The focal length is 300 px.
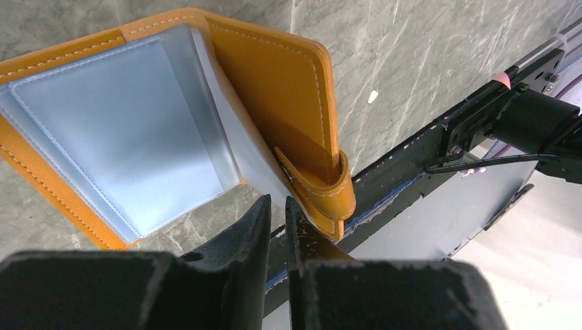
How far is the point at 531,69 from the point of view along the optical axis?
0.335 metres

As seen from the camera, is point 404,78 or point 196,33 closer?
point 196,33

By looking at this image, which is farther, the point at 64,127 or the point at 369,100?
the point at 369,100

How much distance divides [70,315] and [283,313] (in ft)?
1.148

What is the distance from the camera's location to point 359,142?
24.1 cm

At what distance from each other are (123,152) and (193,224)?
0.254ft

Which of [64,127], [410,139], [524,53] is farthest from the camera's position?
[524,53]

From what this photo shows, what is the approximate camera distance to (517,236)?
0.904 meters

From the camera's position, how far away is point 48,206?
5.31 inches

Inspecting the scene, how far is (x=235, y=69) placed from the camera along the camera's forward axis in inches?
4.72

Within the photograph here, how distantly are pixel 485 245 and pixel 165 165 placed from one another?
1.131 meters

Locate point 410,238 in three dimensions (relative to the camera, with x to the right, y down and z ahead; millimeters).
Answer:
(186, 110, 456)

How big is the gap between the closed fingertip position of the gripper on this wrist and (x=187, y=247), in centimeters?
9.0

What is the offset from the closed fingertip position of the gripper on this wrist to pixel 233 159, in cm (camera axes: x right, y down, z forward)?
(-2.6, -2.2, 1.6)

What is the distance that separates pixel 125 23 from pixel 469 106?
0.326 m

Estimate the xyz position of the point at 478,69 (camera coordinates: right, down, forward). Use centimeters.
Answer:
(18.0, -9.3, 28.2)

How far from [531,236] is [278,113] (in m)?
1.090

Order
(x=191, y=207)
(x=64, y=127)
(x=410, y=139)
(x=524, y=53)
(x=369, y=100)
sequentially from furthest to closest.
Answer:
(x=524, y=53) → (x=410, y=139) → (x=369, y=100) → (x=191, y=207) → (x=64, y=127)

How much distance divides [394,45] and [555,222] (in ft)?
3.121

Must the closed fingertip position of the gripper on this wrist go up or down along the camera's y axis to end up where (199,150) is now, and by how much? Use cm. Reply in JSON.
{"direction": "up", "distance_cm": 2.6}

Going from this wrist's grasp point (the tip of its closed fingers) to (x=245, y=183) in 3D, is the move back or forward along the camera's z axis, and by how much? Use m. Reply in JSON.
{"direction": "forward", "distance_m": 0.033}

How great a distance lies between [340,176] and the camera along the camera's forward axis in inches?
4.44

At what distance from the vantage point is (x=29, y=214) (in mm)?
132

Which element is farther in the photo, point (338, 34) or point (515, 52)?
point (515, 52)

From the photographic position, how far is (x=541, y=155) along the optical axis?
0.296 metres

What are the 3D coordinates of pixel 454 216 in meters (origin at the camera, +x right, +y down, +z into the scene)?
(0.298, 0.089, 0.534)

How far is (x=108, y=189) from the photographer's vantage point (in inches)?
5.28
